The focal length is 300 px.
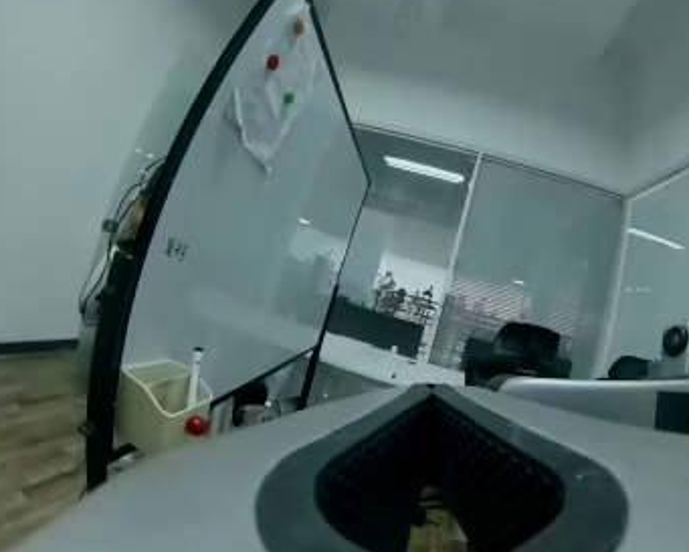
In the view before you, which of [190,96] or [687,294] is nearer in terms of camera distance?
[687,294]

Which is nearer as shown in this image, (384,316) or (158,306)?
(158,306)

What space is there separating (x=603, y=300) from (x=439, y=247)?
4.424ft

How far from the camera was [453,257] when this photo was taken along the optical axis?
2073 mm

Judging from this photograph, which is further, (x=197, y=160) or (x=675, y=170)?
(x=675, y=170)

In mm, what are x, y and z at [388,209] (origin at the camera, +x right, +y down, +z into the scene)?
(319, -494, 2210)

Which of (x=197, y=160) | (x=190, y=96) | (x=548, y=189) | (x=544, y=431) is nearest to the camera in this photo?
(x=544, y=431)

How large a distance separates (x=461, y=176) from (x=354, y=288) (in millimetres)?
1159

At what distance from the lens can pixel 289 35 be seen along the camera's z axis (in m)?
0.51

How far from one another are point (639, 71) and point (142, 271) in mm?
3481

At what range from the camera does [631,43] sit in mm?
1360

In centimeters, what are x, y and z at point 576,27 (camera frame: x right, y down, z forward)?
(182.0, -207.6, 153.2)

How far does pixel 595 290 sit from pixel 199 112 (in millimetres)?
2511

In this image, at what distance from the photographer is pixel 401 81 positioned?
2.21 m

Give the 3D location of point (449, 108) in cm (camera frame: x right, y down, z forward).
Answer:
(79.3, -134.7, 210.0)

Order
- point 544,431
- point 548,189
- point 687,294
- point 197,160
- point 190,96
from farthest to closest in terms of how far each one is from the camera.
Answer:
point 190,96 > point 548,189 > point 687,294 > point 197,160 > point 544,431

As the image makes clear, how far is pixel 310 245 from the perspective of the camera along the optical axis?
42.37 inches

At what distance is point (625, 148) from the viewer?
1.70 meters

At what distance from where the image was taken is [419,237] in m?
2.14

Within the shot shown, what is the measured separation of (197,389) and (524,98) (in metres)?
2.75

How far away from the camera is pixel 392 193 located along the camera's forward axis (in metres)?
2.20

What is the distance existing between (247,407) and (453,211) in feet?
6.11

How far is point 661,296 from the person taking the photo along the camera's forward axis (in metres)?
1.24
